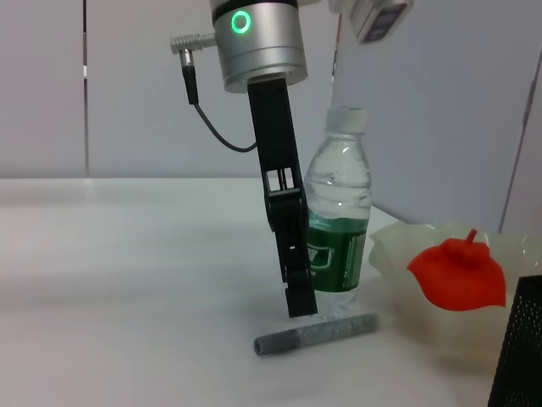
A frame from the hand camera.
The photo places the upright bottle @ <338, 222> at a depth of 406 mm.
From the viewpoint of this photo, the spot at pixel <182, 235> is 595 mm away.
From the viewpoint of this photo, the spot at pixel <441, 88> is 662 mm away.
Of the spot at pixel <251, 268> and the spot at pixel <135, 63>, the more distant from the viewpoint is the spot at pixel <135, 63>.
The spot at pixel <468, 214> is farther from the camera than the spot at pixel <91, 395> by 311 mm.
The camera is separated from the spot at pixel <381, 313> by 457 mm.
